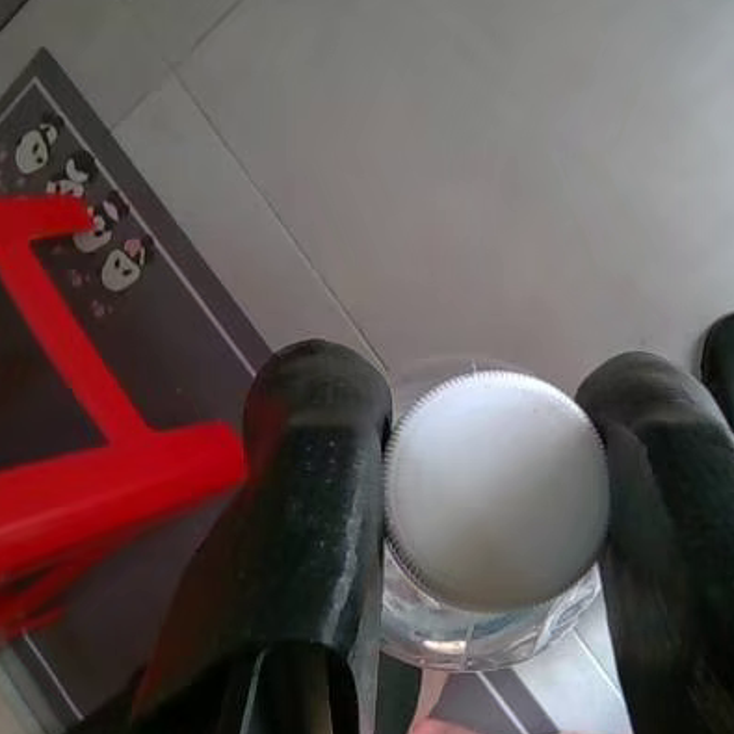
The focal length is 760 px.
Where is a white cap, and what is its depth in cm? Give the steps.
Pixel: (497, 493)
Opposite edges: (498, 372), (498, 608)
Size in the image = 608 - 372 = 236 px
Real size ≈ 2.6 cm
Depth = focal length * real size / size in the image = 760 * 2.6 / 236 = 8.4 cm
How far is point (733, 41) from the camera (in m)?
0.580
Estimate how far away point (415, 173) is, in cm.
66.3
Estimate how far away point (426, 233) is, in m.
0.667
